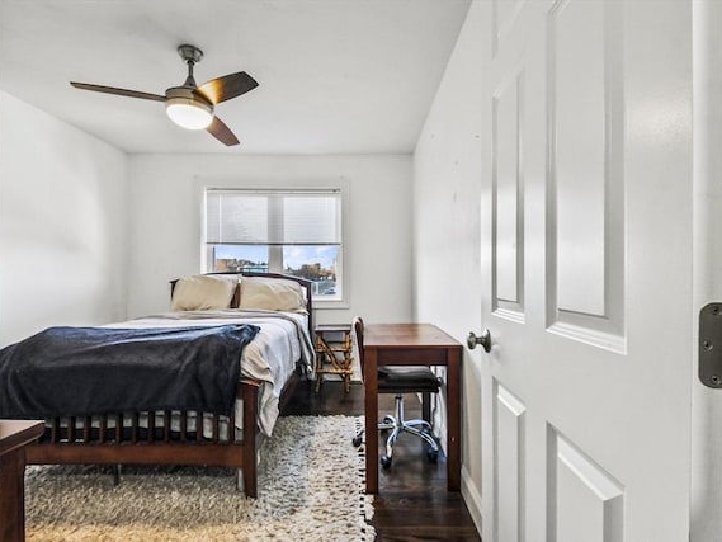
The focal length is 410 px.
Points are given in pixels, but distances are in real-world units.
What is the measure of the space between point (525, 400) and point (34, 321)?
150 inches

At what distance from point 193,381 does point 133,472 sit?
738 mm

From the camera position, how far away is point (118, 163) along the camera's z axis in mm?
4292

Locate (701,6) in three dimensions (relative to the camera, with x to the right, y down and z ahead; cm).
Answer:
(33, -26, 39)

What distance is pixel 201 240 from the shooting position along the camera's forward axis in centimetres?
444

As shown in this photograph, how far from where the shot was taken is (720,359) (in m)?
0.38

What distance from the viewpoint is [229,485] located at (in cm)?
209

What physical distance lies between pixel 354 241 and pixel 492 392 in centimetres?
343

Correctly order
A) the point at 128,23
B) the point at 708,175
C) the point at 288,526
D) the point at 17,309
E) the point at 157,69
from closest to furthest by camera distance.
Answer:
the point at 708,175, the point at 288,526, the point at 128,23, the point at 157,69, the point at 17,309

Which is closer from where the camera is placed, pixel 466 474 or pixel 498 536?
pixel 498 536

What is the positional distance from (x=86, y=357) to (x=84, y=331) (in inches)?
14.6

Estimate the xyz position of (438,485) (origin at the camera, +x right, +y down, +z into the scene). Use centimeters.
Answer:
(40, 110, 207)

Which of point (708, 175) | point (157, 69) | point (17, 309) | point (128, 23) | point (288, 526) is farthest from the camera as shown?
point (17, 309)

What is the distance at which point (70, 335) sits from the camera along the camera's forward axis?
2221 millimetres

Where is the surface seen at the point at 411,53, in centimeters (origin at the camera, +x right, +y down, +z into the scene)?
(31, -130, 243)

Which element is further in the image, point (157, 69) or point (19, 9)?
point (157, 69)

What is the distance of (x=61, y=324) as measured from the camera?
355 centimetres

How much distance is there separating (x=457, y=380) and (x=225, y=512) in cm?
125

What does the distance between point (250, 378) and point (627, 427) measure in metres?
1.77

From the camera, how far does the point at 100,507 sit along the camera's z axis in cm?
191

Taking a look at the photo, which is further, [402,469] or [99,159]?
[99,159]

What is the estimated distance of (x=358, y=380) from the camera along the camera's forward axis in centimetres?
409

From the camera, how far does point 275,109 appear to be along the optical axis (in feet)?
10.7
